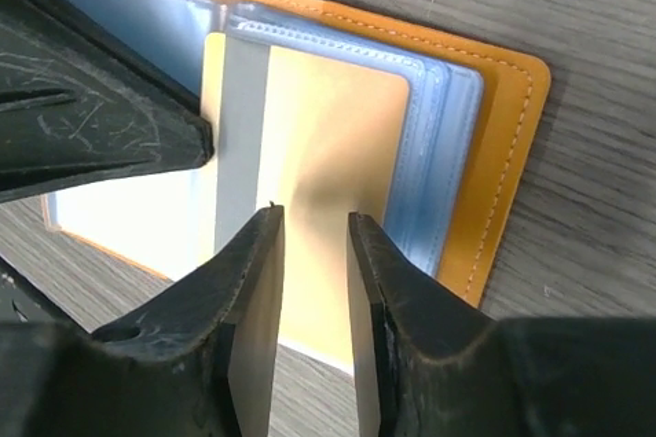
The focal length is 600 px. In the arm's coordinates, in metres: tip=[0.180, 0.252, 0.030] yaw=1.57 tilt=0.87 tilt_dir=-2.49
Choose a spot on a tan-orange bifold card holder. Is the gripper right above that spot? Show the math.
Tan-orange bifold card holder: pixel (515, 73)
Going straight down, the gripper lands at: (325, 217)
Error right in the image: about 0.043 m
Error up in the image: about 0.039 m
Image right, in the arm's axes = (cos(yaw), sin(yaw)) = (cos(1.57), sin(1.57)) = (0.001, 1.000)
Image up, in the arm's axes = (-sin(yaw), cos(yaw)) = (-1.000, 0.001)
Move = error right * image right + error up * image up = 0.043 * (0.001, 1.000) + 0.039 * (-1.000, 0.001) = (-0.039, 0.043) m
Goal = tip + move = (0.180, 0.252) + (-0.039, 0.043) = (0.141, 0.295) m
Distance to move = sqrt((-0.039)^2 + 0.043^2) = 0.058 m
Lined up (within 0.02 m)? 0.058 >= 0.02, so no
